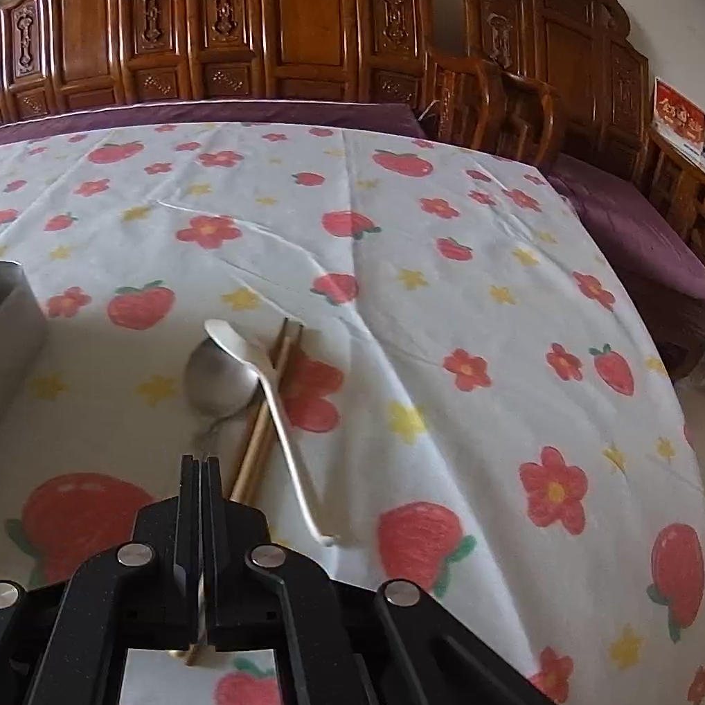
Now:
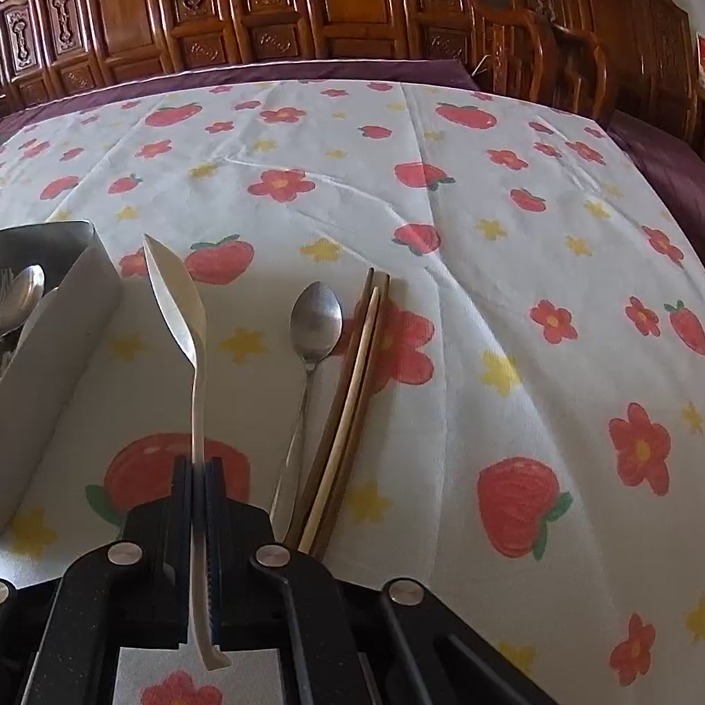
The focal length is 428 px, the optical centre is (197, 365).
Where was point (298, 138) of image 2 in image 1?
[233, 183]
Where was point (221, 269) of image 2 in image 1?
[143, 315]
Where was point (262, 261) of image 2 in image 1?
[182, 308]
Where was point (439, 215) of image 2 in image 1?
[361, 265]
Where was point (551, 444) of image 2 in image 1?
[455, 489]
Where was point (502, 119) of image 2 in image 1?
[439, 167]
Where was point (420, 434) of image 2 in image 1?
[322, 480]
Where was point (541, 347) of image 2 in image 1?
[452, 395]
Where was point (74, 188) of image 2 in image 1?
[13, 222]
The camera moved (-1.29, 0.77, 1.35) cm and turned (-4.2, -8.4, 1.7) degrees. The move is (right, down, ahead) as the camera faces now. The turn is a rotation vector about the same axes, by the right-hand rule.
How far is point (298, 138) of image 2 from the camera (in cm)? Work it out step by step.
In image 1: (233, 183)
Lens distortion: too large to triangulate
Estimated depth ≈ 38.5 cm
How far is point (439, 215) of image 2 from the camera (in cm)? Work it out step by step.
In image 1: (361, 265)
Lens distortion: too large to triangulate
Estimated depth ≈ 27.0 cm
